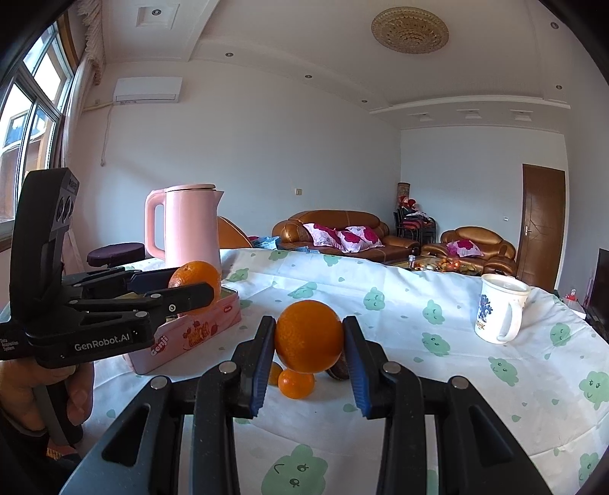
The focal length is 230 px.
**How far does pixel [362, 450] lie from the point of view of this shot (cm)? Write numbers in words.**
fourteen centimetres

**Give me the range from the camera to pixel [451, 138]. (in cm) Write numbers in words.**
three hundred thirty-six centimetres

**What is the distance between pixel [276, 71] and pixel [377, 107], measured point to point (cm)? Write numbers in words.**
one hundred ninety-eight centimetres

**From this vantage point, how far off is pixel [158, 215] (cm)? Write numbers in words.**
one hundred ninety-three centimetres

**What distance separates pixel [451, 138] from pixel [158, 215] (cm)? Write numbers in words.**
four hundred eighty-one centimetres

**Depth of pixel [377, 107] from the viewer (cm)? Write numbers in words.**
three hundred forty-one centimetres

**Say the depth of pixel [361, 189]. (in cm) Write numbers in words.**
three hundred eighty-one centimetres

